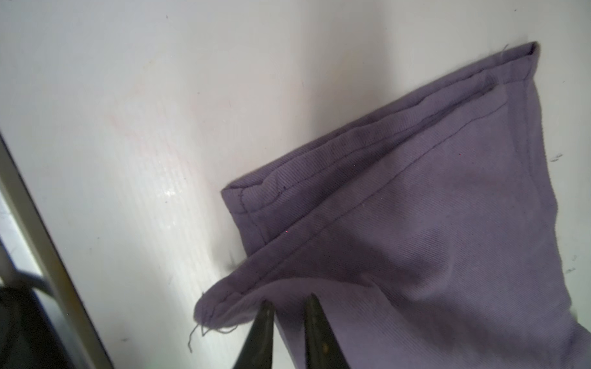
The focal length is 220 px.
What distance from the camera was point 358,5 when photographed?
0.123m

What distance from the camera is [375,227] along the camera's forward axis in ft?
0.436

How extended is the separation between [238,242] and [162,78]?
0.090m

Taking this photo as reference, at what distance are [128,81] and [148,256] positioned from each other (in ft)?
0.280

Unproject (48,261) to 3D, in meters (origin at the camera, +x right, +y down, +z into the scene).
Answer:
(-0.125, 0.036, 0.106)

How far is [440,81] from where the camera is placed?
14.0 centimetres

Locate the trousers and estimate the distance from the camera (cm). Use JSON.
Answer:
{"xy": [433, 210], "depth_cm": 13.8}

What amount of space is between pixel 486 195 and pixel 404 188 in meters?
0.060

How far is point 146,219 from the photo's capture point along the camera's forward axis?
0.373ft

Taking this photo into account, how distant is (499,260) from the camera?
155 mm

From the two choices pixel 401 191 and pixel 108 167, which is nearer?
pixel 108 167

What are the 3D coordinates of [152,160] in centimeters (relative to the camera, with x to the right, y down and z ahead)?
(-7.4, -1.2, 11.0)

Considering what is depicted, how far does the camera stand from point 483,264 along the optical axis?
0.499 ft

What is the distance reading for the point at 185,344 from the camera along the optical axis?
12.8cm

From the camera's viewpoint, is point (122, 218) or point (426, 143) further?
point (426, 143)

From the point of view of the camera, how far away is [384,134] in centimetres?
13.0

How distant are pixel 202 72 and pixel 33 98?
0.251 feet
